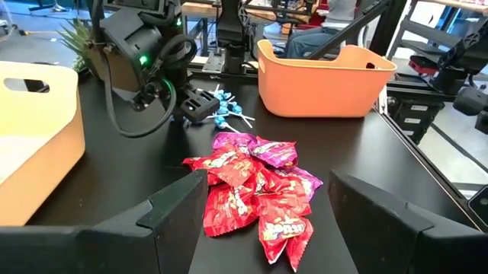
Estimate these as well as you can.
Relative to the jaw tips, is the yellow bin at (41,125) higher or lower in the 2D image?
Higher
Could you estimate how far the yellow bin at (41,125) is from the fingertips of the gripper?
~42.0 cm
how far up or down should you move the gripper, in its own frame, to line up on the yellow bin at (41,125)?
Down: 5.3 cm
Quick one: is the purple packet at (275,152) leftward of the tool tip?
No
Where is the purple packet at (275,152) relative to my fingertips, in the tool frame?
Right: 3.2 cm, down: 8.9 cm, forward: 24.4 cm
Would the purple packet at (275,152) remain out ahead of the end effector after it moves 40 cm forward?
No
